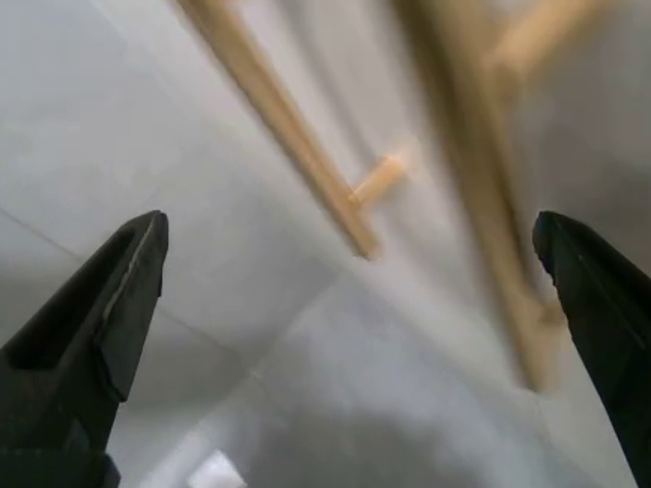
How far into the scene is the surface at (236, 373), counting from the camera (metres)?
About 0.832 m from the camera.
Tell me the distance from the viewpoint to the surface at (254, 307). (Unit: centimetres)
It's 78.8 cm away.
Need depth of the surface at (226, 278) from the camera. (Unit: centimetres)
That's 72.8 cm.
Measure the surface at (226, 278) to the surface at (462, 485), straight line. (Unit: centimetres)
The distance is about 42.8 cm.
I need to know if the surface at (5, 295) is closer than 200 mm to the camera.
No
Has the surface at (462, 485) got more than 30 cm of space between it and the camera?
Yes
